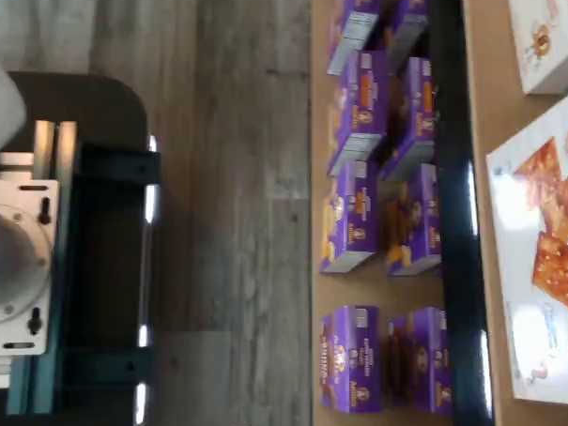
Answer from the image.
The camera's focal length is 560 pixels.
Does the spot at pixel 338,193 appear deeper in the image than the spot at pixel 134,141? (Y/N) Y
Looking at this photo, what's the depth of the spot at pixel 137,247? 0.701 m
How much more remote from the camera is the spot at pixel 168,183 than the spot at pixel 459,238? 0.704 m
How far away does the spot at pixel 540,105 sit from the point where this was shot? 0.356 m
